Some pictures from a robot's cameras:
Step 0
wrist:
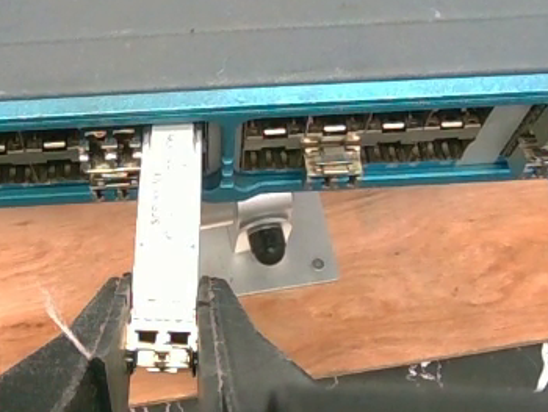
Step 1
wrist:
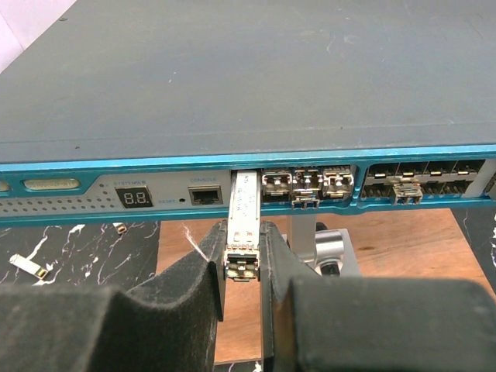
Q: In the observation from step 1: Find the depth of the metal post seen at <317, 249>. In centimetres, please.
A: 39.5 cm
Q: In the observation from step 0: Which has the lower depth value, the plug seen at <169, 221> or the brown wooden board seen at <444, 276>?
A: the plug
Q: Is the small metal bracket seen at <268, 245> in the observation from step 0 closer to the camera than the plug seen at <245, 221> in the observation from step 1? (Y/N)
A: N
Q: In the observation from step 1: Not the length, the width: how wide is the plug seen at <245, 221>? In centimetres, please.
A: 1.3 cm
